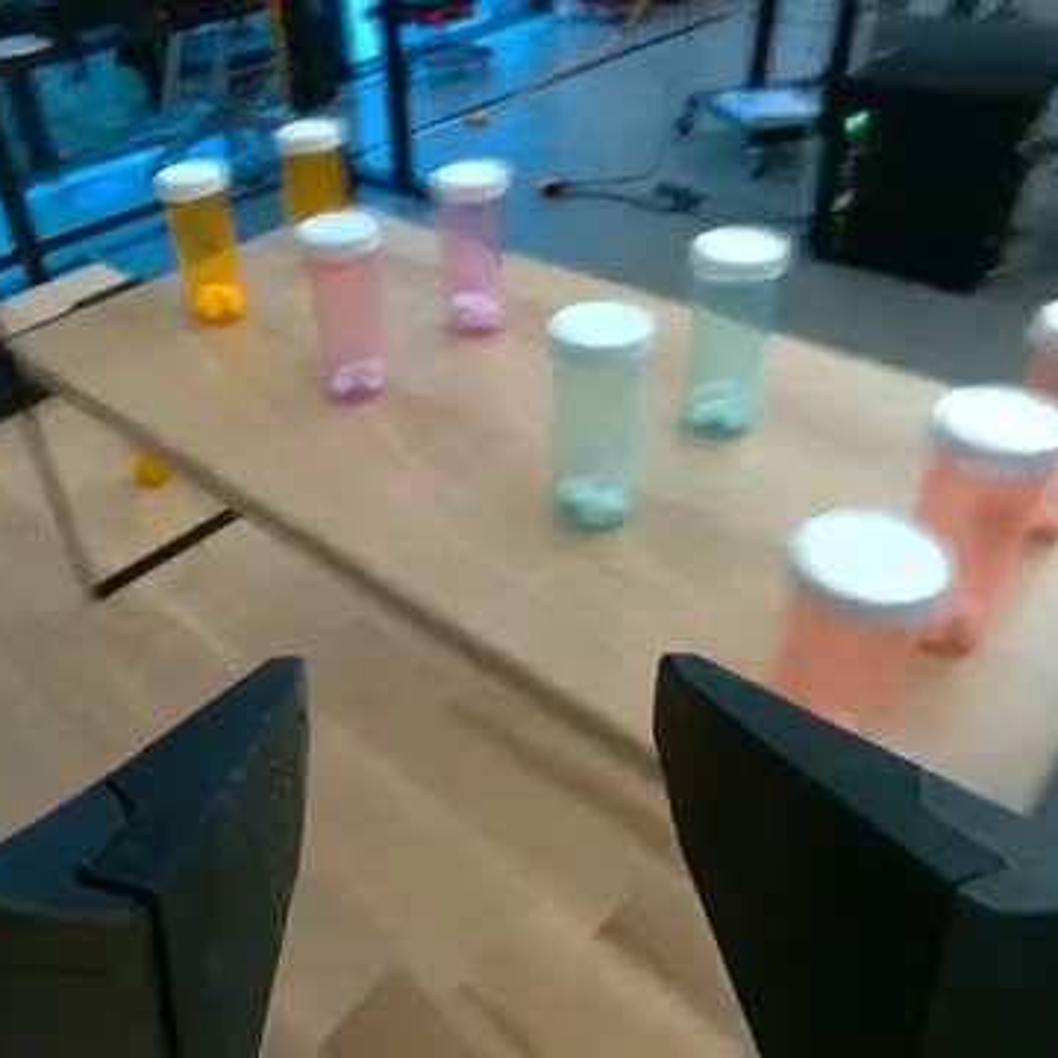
Prompt: Which sideways nudge to the pale teal medicine bottle @ x=736, y=254 is the risky one with the pink bottle @ x=1006, y=436 nearby, left or right from the camera's view?
Response: Right

Prompt: To push the pale teal medicine bottle @ x=736, y=254 off the nearer of the photo's left and right edges, which side of it do I poke, right or left?
Response: Left

Prompt: Picture a shutter sliding up over the image from the bottom. Which gets covered first: the pink bottle @ x=1006, y=436 or the pale teal medicine bottle @ x=736, y=254?
Response: The pink bottle

